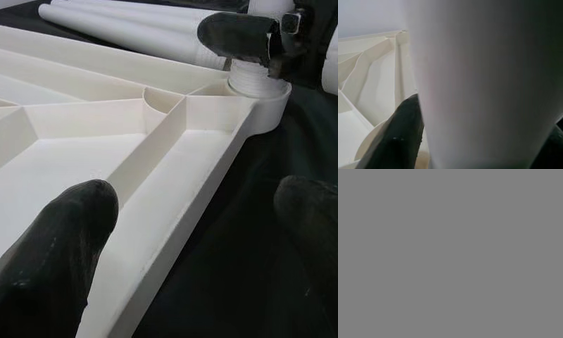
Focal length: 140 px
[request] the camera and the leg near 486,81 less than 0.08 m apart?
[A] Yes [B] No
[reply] A
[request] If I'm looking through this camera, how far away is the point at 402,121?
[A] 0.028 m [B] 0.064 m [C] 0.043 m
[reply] B
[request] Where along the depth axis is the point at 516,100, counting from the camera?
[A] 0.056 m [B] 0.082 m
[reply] A
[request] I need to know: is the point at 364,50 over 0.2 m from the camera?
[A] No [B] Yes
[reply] B
